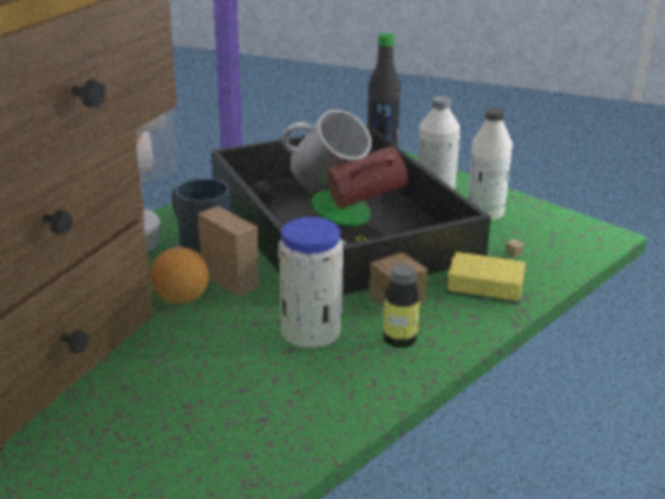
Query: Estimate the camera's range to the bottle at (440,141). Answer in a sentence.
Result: The bottle at (440,141) sits about 1497 millimeters away.
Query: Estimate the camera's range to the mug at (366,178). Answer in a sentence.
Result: The mug at (366,178) sits about 1353 millimeters away.
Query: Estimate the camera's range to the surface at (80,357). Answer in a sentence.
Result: The surface at (80,357) sits about 1067 millimeters away.
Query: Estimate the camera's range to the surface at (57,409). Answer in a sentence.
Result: The surface at (57,409) sits about 1038 millimeters away.
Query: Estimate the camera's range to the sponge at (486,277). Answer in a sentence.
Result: The sponge at (486,277) sits about 1240 millimeters away.
